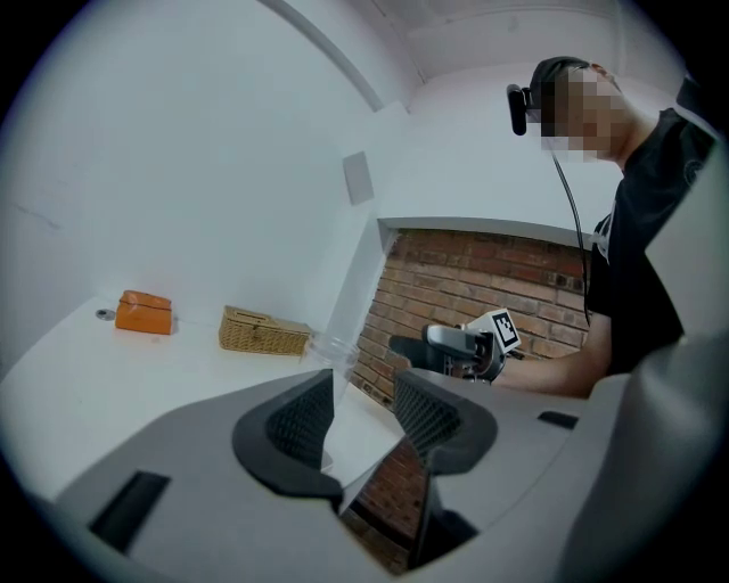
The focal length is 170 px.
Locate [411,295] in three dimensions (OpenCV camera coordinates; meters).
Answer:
(0.197, 0.020, 0.711)

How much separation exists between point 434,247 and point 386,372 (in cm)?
57.3

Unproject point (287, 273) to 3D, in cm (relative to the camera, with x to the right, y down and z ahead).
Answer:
(-30.5, -6.7, 64.2)

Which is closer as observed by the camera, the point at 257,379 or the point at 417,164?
the point at 257,379

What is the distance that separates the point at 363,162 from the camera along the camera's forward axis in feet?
2.07

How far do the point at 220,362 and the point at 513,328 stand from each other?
2.054 ft

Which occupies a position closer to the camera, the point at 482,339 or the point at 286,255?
the point at 482,339

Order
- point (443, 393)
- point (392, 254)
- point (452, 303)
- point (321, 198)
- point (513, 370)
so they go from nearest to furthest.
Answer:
point (443, 393) < point (513, 370) < point (452, 303) < point (321, 198) < point (392, 254)

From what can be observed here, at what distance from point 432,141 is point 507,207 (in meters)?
0.56

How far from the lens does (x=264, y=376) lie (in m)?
0.38

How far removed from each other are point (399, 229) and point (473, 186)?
15.71 inches

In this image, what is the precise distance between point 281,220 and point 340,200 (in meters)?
0.29

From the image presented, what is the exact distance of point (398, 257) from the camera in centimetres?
80.1

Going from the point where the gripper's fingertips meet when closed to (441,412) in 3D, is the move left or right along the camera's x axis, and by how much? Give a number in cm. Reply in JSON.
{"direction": "right", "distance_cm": 2.4}

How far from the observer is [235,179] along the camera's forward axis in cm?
41.9

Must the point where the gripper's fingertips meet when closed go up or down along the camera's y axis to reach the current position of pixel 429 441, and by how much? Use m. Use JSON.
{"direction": "down", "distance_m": 0.019}

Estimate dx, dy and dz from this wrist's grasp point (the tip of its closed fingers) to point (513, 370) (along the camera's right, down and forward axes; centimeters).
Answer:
(21.9, 7.0, 9.2)

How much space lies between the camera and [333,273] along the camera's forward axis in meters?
0.73

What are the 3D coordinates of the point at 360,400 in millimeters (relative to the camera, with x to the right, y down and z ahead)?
(-13, 317, 448)

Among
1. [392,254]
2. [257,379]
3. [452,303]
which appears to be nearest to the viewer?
[257,379]

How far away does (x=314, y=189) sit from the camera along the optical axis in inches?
25.14

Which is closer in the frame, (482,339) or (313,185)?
(482,339)

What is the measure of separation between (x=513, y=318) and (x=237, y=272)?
93.9 cm

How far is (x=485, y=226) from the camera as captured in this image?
1.663 ft

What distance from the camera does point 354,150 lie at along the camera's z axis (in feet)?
2.08

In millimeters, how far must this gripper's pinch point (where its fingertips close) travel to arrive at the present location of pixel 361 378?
716

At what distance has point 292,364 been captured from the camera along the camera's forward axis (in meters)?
0.50
